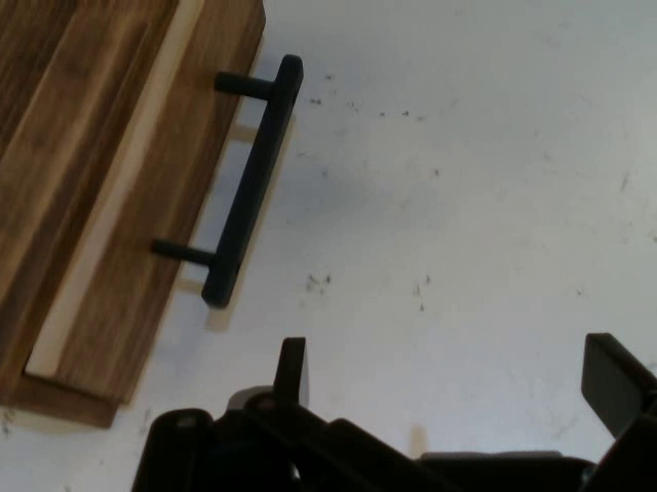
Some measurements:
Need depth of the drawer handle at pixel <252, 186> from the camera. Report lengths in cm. 39.4
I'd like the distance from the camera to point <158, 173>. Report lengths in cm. 37.9
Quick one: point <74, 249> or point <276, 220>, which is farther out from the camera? point <276, 220>
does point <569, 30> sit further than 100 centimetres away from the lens No
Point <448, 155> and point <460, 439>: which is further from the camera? point <448, 155>
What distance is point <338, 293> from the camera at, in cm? 43.6
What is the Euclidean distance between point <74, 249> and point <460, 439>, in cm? 25.6
